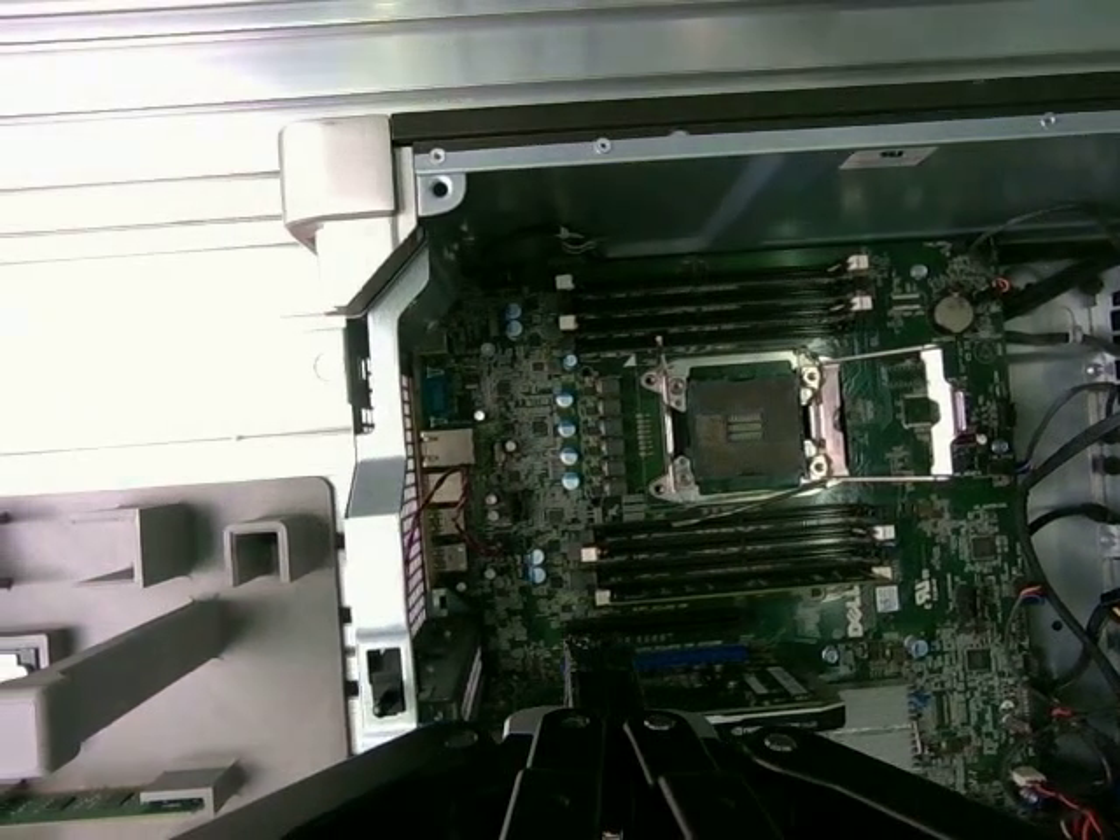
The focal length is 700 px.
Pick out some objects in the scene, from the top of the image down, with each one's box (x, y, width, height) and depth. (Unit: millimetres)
- black cable: [968, 201, 152, 53]; 327 mm
- green motherboard: [415, 243, 614, 559]; 356 mm
- black cable: [1003, 254, 117, 66]; 368 mm
- black cable: [1004, 331, 116, 26]; 371 mm
- CPU socket: [639, 345, 325, 159]; 356 mm
- black cable: [1015, 415, 105, 281]; 306 mm
- black cable: [1029, 502, 91, 34]; 368 mm
- black cable: [1050, 604, 63, 89]; 343 mm

